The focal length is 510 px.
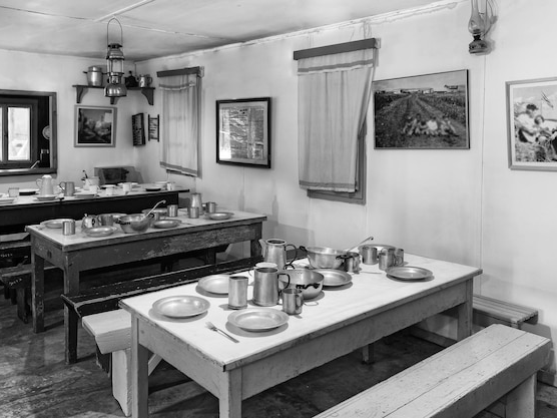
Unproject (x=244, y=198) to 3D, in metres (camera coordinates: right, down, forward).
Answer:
(-0.43, -0.13, 6.59)

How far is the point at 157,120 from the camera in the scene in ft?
26.4

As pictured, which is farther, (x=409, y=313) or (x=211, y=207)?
(x=211, y=207)

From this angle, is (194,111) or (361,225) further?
(194,111)

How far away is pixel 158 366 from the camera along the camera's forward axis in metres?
3.92

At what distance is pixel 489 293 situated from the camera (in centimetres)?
417

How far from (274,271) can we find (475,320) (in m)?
1.97

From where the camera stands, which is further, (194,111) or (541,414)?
(194,111)

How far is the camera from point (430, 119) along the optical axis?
174 inches

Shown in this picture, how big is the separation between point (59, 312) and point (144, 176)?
375 cm

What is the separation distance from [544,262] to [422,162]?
1.28 m

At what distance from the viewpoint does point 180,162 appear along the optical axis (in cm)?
753

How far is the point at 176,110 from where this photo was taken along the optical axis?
748cm

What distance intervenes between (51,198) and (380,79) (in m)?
3.74

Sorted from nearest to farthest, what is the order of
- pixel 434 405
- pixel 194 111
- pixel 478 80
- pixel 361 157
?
pixel 434 405 → pixel 478 80 → pixel 361 157 → pixel 194 111

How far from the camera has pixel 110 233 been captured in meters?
4.27

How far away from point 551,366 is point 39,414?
11.9 ft

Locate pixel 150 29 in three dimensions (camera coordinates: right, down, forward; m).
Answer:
(-1.42, -2.00, 5.71)

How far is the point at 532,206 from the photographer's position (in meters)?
3.86

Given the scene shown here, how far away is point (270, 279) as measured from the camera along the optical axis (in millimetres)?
2715

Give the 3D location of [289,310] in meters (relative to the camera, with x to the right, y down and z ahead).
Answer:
(0.05, 0.51, 2.58)

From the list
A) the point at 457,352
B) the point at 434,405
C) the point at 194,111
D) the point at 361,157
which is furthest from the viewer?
the point at 194,111

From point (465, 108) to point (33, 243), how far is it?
3.82m
